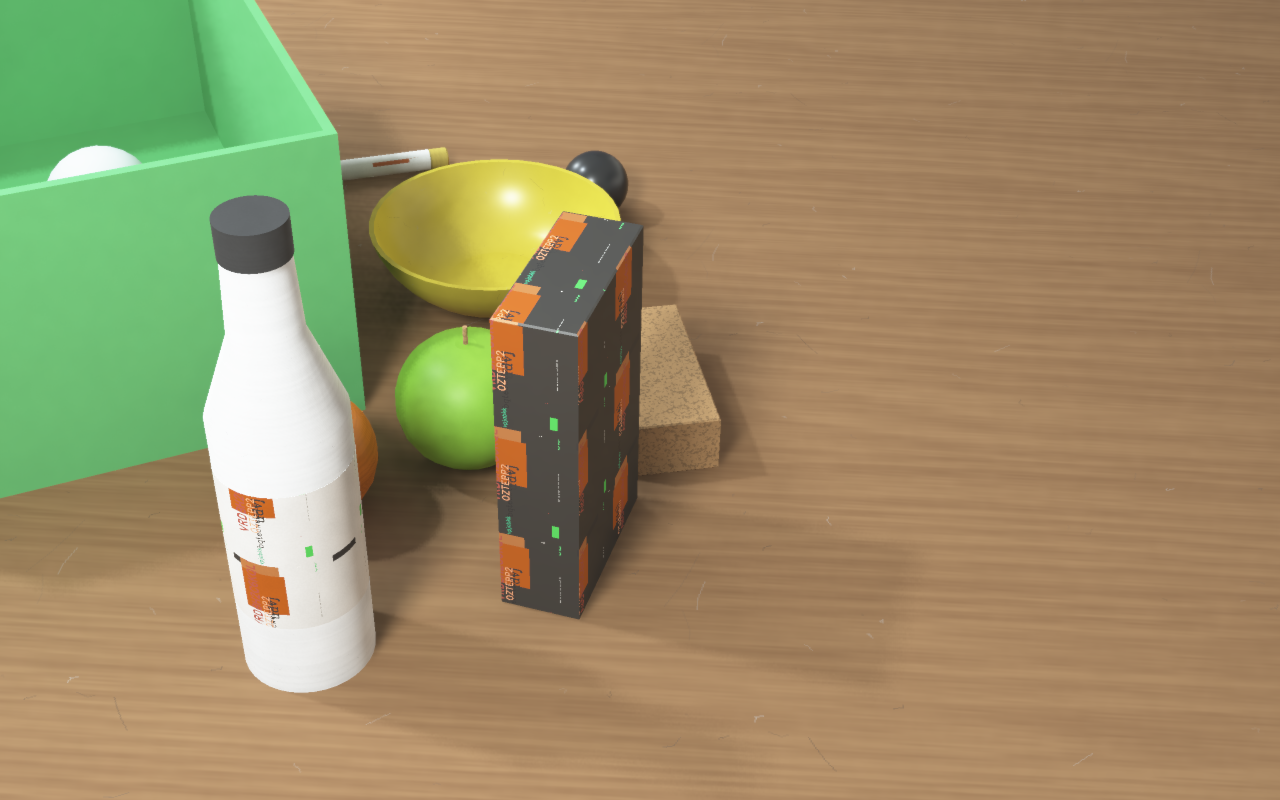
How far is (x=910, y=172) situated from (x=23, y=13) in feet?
1.961

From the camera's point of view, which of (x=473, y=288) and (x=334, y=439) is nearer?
(x=334, y=439)

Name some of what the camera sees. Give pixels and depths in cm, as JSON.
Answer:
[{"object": "box", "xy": [567, 410], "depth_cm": 71.7}, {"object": "bowl", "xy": [476, 227], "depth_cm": 105.0}]

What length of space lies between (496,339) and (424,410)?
0.144 meters

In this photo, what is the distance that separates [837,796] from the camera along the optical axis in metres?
0.711

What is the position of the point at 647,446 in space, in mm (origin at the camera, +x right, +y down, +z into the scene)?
(4, 24, 866)

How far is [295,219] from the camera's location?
83.3cm

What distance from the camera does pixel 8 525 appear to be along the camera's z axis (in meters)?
0.838

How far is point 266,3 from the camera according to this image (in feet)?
4.389

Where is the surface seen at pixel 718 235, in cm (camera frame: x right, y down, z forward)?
(5.0, -10.5, 107.0)

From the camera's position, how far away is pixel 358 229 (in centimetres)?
106.8

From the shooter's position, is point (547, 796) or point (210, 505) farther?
point (210, 505)

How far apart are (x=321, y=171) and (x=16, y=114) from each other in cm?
41.3

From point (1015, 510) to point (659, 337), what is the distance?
213 mm

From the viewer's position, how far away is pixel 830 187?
3.679 ft

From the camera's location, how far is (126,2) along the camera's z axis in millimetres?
1118

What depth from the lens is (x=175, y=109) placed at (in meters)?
1.176

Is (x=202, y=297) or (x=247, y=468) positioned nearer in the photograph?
(x=247, y=468)
